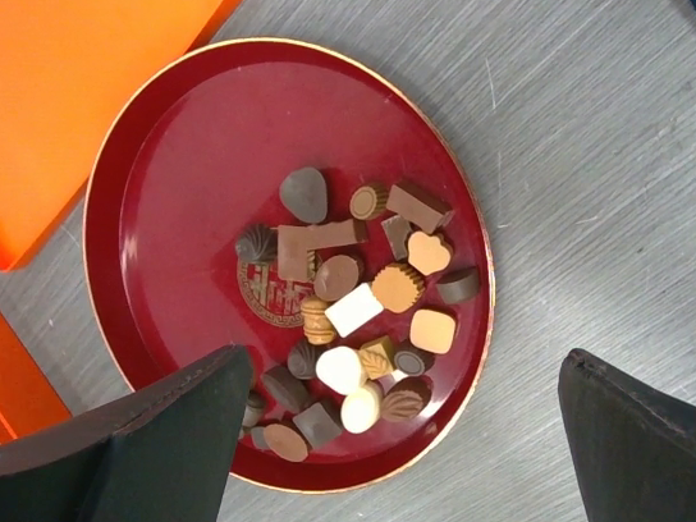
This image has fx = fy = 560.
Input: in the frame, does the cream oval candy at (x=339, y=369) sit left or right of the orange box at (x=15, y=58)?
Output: Right.
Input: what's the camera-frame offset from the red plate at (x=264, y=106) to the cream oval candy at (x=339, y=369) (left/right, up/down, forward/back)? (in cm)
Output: Right by 4.9 centimetres, down by 17.1 centimetres, forward by 0.5 centimetres.
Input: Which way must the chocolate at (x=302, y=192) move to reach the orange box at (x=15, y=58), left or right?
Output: Left.
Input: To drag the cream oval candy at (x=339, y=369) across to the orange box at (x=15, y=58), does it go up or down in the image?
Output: Up.
